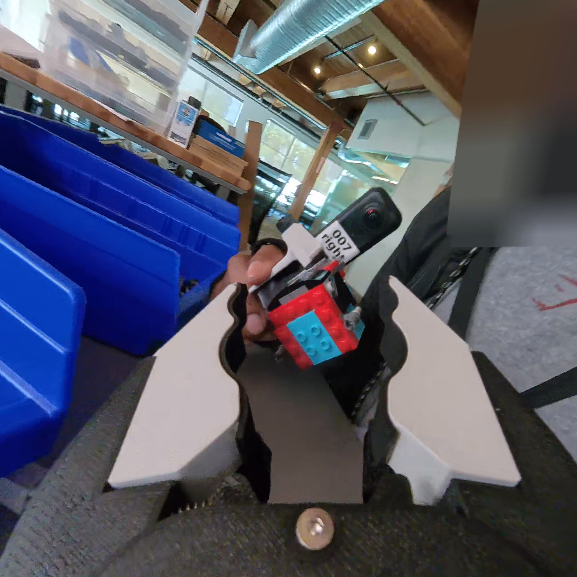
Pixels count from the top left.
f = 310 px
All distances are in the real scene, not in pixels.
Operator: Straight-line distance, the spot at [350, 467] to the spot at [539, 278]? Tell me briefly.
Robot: Roughly 214 mm.
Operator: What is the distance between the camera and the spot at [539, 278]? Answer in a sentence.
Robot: That's 217 mm.
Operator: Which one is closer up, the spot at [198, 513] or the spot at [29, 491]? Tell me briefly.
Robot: The spot at [198, 513], by the look of it.
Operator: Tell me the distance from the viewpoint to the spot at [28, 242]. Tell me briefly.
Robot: About 245 mm.
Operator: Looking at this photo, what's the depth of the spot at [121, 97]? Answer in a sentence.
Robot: The camera is 1322 mm from the spot at [121, 97].
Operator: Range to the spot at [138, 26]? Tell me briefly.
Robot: Roughly 1322 mm from the viewpoint.
